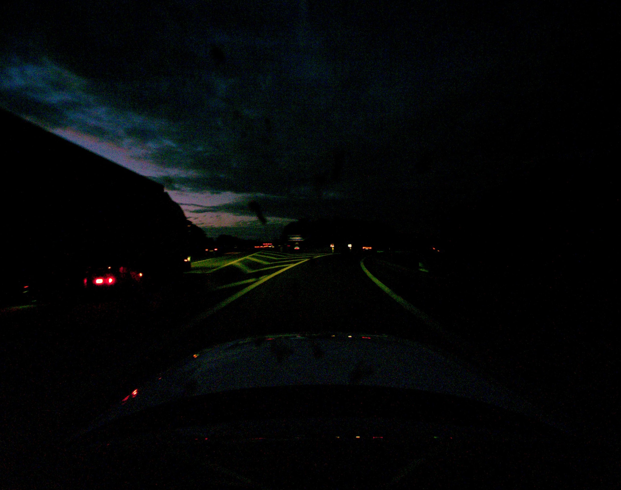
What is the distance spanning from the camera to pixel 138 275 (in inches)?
317

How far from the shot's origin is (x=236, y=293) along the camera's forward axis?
700 centimetres

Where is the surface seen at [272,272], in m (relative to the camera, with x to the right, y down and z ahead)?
(-2.16, 1.44, 11.73)

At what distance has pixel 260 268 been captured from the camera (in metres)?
13.8

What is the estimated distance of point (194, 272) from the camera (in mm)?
13152

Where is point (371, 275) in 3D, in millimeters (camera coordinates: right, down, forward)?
(2770, 1562, 11428)

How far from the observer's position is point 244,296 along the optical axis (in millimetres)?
6706

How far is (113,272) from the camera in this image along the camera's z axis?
7.04 metres

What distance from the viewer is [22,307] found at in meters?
5.11

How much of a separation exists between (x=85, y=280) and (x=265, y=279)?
5371mm

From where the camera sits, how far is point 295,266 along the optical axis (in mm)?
14651

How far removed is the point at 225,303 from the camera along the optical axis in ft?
19.0

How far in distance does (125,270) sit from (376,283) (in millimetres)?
8701

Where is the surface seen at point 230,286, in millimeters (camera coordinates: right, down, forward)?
(-3013, 1503, 8340)
